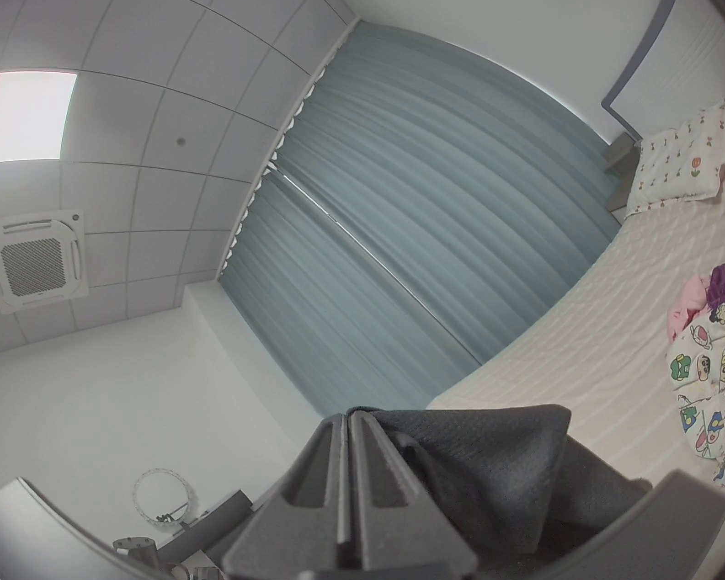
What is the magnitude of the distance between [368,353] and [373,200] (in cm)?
123.2

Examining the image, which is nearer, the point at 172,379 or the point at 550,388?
the point at 550,388

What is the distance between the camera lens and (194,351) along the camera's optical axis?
226.6 centimetres

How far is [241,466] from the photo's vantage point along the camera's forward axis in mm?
1729

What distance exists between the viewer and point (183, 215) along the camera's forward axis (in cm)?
181.2

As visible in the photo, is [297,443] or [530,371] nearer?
[530,371]

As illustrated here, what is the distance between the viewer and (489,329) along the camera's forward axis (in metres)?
1.524

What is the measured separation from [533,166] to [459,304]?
1.043 m

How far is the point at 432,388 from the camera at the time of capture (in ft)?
5.811

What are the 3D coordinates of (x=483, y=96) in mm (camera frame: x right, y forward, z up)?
(858, 1259, 1314)

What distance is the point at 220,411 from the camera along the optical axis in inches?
78.73

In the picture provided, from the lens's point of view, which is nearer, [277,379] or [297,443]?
[297,443]

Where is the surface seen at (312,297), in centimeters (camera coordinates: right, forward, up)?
(-45.7, 213.4, -6.7)

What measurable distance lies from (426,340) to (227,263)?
243.9 centimetres

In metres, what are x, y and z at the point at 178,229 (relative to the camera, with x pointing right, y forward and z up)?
(-1.764, 1.861, 0.601)

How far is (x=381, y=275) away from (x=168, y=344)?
245.4 cm

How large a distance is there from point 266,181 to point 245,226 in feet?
1.862

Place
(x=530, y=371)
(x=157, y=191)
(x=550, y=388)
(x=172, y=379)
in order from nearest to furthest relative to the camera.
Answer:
(x=550, y=388) < (x=530, y=371) < (x=157, y=191) < (x=172, y=379)

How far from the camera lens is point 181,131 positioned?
4.162 ft

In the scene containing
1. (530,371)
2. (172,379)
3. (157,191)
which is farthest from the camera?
(172,379)

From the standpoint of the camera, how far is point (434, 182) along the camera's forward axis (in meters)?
1.528

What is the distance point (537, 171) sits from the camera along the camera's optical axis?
4.024 ft

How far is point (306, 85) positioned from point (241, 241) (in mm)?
1776
